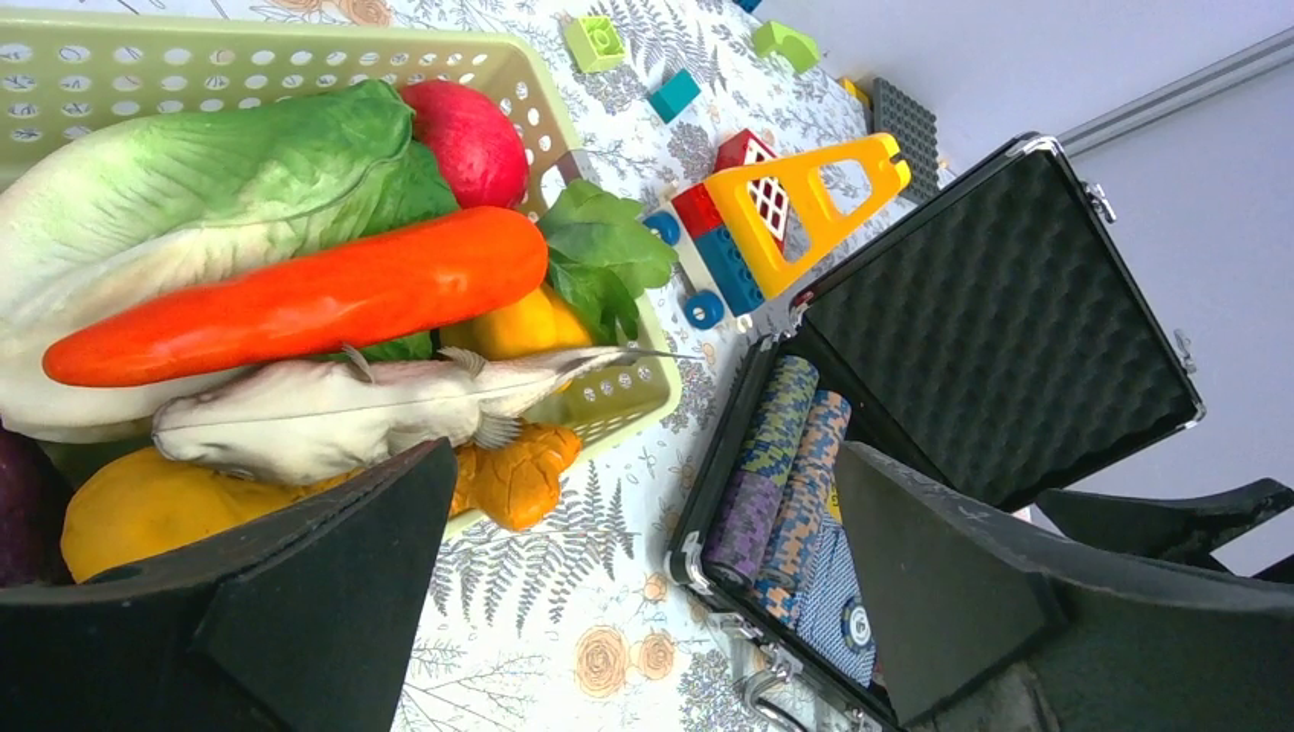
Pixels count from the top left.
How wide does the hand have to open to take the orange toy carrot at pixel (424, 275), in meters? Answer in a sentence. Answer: The span of the orange toy carrot at pixel (424, 275) from edge to edge is 0.030 meters.
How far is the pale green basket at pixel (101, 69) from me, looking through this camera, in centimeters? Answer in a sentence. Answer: From the lens, the pale green basket at pixel (101, 69) is about 22.5 centimeters away.
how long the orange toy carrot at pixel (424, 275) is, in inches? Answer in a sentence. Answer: Measured along its longest side, the orange toy carrot at pixel (424, 275) is about 6.6 inches.
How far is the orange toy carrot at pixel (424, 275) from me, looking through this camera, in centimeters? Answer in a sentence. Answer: From the viewpoint of this photo, the orange toy carrot at pixel (424, 275) is 24.2 centimeters away.
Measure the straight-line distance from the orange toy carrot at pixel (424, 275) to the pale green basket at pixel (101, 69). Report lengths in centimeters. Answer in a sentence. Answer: The orange toy carrot at pixel (424, 275) and the pale green basket at pixel (101, 69) are 12.8 centimeters apart.
